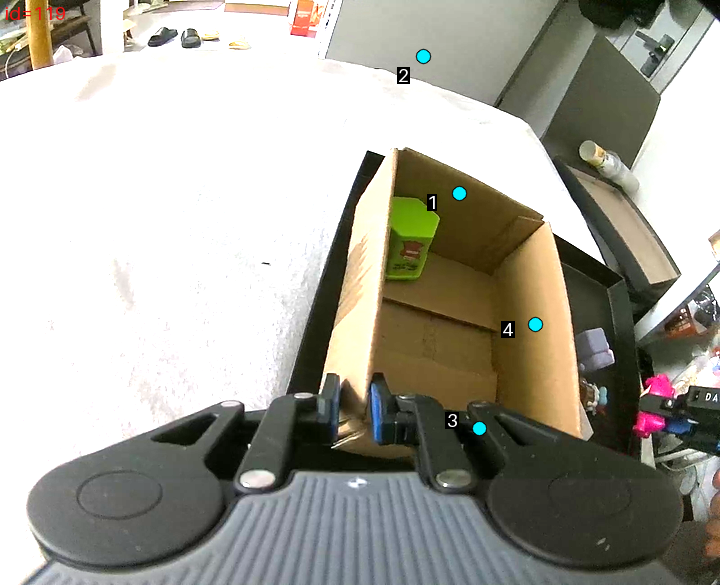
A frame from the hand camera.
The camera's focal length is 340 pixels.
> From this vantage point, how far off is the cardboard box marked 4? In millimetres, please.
231 mm.
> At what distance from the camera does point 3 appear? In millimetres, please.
82 mm.
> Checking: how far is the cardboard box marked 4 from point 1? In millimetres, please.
116 mm.
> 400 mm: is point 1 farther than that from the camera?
No.
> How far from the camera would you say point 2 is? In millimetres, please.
1232 mm.
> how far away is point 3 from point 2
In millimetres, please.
1664 mm.
